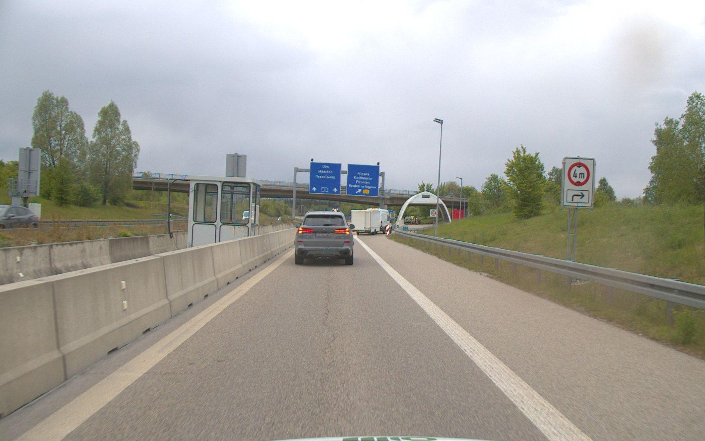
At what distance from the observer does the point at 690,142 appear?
39114 millimetres

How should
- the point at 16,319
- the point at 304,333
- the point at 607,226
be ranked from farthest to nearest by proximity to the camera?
the point at 607,226 > the point at 304,333 > the point at 16,319

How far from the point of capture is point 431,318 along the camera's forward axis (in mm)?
9218

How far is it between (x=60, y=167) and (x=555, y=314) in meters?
69.9

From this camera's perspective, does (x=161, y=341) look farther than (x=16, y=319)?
Yes

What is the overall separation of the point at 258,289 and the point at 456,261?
11.3m

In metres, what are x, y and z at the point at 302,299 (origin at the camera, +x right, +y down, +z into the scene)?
(-1.06, 1.50, 11.25)

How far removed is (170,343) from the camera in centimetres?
726

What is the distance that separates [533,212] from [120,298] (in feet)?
146

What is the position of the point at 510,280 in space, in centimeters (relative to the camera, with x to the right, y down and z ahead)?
(397, 159, 1550)

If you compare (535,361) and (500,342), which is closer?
(535,361)

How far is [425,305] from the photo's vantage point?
422 inches

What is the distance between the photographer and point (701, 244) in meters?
17.6

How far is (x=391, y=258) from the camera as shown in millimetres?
23727

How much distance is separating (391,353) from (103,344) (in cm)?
313

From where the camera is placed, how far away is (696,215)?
22.5 meters

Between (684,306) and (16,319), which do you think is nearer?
(16,319)

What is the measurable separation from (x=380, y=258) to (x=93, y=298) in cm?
1793

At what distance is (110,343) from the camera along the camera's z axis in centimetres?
647

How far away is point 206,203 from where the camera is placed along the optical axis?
23.4m

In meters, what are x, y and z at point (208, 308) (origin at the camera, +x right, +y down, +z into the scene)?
(-2.52, 1.47, 9.96)

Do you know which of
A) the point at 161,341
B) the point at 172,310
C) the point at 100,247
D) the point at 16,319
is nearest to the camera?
the point at 16,319

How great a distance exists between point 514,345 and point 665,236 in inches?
554
